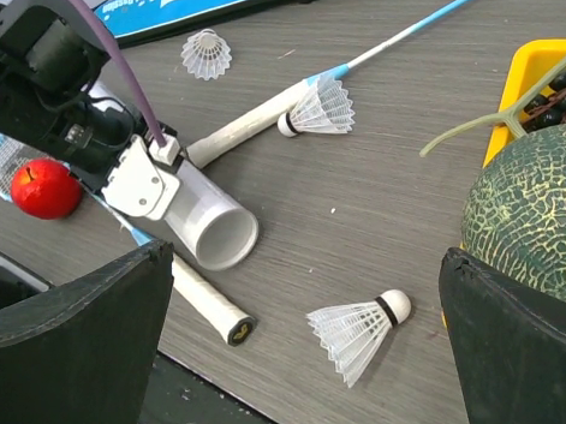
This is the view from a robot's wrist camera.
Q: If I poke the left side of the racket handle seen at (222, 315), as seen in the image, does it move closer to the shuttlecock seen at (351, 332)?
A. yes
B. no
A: A
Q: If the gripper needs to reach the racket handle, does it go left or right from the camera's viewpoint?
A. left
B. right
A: A
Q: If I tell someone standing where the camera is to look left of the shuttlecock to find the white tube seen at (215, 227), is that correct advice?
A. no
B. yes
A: B
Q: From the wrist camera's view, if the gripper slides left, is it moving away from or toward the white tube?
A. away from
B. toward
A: B
